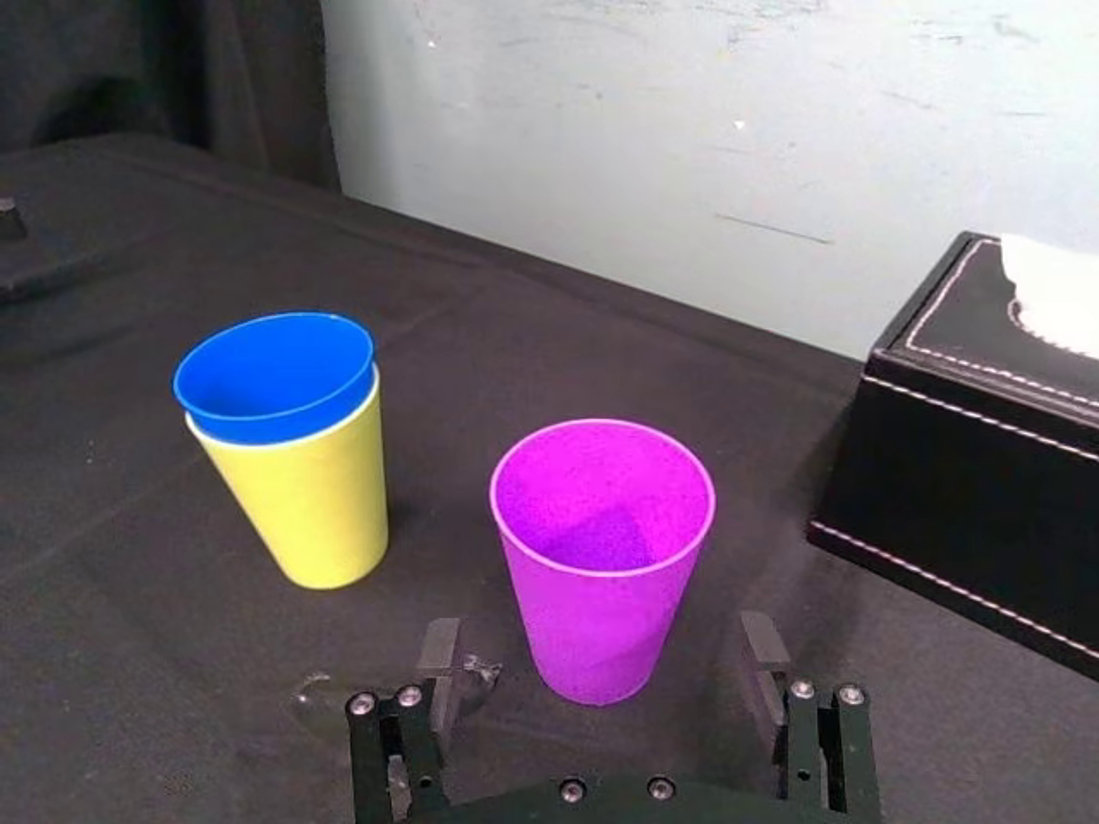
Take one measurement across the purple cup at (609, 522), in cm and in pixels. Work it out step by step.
Real size ≈ 8.6 cm
Endpoints: (582, 421), (650, 674)
Apparent size = √((650 - 582)² + (674 - 421)²) = 262 px
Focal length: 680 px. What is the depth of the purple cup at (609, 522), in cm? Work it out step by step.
Depth = focal length · real size / apparent size = 680 · 8.6 / 262 = 22.3 cm
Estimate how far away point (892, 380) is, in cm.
22.3
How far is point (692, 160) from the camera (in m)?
0.658
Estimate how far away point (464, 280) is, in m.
0.467
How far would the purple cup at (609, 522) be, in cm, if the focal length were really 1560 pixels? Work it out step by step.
Depth = focal length · real size / apparent size = 1560 · 8.6 / 262 = 51.2 cm
